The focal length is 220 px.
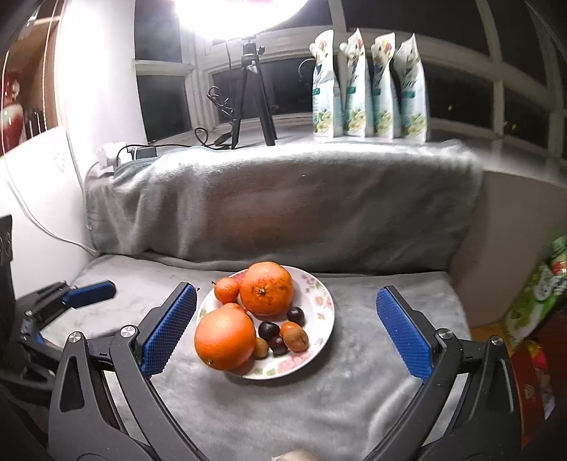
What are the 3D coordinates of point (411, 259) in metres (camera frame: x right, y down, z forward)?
(0.198, 0.054, 0.298)

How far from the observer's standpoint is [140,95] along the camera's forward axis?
614mm

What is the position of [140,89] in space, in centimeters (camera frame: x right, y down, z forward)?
(-57.3, -53.2, 60.0)

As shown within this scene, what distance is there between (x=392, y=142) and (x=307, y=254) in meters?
0.236

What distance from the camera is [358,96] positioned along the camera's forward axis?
13.81 inches

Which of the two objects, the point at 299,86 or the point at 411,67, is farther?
the point at 299,86

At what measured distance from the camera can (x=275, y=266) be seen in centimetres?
28.5

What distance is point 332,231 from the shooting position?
308mm

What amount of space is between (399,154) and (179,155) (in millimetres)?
338

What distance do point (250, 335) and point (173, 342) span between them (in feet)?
0.437

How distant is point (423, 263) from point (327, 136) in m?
0.296

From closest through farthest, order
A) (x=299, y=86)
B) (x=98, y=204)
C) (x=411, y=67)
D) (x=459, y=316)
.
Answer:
(x=459, y=316)
(x=411, y=67)
(x=98, y=204)
(x=299, y=86)

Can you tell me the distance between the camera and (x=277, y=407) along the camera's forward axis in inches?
6.72

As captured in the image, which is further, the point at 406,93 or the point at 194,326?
the point at 406,93

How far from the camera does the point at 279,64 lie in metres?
0.824

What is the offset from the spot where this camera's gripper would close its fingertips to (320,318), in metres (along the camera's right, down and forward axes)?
(0.043, 0.081, 0.121)

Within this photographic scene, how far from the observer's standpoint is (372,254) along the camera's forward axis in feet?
1.023

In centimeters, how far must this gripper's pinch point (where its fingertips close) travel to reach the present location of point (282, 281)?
14.5

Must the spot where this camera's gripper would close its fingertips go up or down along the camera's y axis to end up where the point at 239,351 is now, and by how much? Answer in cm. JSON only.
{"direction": "down", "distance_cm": 8.6}

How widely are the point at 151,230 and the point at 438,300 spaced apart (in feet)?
1.678

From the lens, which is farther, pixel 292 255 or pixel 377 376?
pixel 292 255

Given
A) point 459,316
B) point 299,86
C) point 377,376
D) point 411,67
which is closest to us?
point 377,376

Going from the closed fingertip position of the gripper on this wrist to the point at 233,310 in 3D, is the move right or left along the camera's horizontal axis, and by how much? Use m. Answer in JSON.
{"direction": "left", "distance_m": 0.056}

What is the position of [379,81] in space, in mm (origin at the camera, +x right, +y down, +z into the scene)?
(184, -278, 329)

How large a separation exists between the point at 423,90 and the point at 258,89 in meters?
0.310

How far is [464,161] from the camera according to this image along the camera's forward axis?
216 mm

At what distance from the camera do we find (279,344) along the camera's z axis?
0.224 meters
